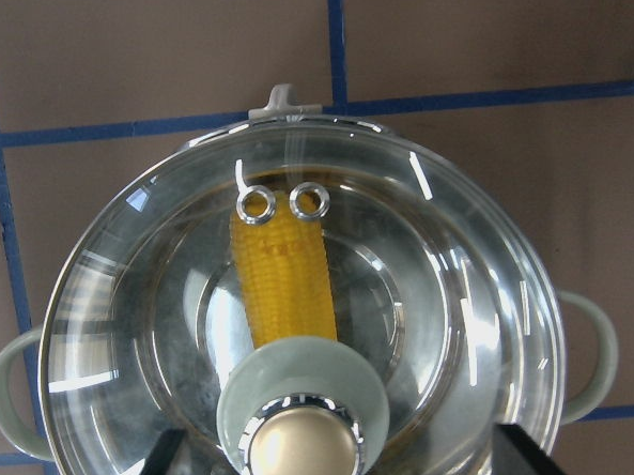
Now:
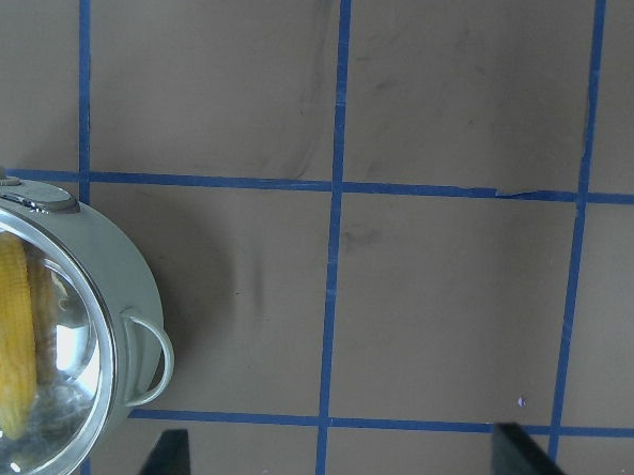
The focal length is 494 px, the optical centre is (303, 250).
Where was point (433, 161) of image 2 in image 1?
out of view
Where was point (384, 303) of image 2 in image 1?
out of view
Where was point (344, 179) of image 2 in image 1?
out of view
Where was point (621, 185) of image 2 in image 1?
out of view
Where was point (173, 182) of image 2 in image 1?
[466, 103]
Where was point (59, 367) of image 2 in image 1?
hidden
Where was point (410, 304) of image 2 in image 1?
out of view
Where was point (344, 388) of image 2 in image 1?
out of view
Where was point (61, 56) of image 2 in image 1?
out of view
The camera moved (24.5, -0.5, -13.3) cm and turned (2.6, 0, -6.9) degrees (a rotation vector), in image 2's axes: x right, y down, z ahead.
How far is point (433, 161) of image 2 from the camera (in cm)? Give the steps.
Same point in image 1: out of view, so can't triangulate
Depth by eye ~ 46.9 cm
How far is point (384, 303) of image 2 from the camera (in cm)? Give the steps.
Same point in image 1: out of view, so can't triangulate
Depth by eye ~ 48.6 cm
